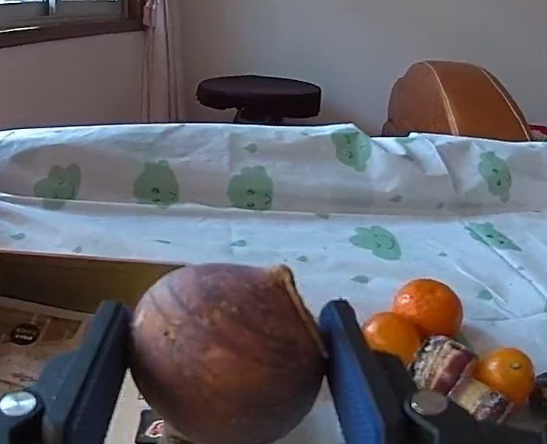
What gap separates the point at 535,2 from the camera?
2118 millimetres

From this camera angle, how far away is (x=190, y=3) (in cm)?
239.6

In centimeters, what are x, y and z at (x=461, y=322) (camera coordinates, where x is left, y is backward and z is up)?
(-11.9, -28.0, -6.4)

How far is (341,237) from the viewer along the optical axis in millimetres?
416

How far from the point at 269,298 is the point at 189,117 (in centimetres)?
251.8

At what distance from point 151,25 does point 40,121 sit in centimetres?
91.8

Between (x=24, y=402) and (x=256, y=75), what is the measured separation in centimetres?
244.9

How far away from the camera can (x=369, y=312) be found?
314mm

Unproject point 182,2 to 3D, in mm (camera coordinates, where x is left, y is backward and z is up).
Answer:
(487, -2397, 1211)

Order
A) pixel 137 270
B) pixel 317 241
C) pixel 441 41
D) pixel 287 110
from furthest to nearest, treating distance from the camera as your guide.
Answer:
1. pixel 441 41
2. pixel 287 110
3. pixel 317 241
4. pixel 137 270

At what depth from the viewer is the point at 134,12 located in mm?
2141

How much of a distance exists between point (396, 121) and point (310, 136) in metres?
1.70

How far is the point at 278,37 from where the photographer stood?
2.42m

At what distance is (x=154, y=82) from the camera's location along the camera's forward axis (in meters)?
2.28

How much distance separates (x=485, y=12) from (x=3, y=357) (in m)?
2.64

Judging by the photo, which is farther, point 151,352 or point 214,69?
point 214,69

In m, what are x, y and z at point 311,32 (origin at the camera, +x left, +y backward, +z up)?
(-0.218, -2.395, 1.006)

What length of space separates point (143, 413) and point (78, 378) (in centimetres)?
14.9

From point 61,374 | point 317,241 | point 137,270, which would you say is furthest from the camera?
point 317,241

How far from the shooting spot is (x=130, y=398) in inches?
8.77

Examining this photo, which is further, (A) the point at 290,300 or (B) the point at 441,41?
(B) the point at 441,41

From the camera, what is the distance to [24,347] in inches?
9.59

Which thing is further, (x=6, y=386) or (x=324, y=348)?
(x=6, y=386)
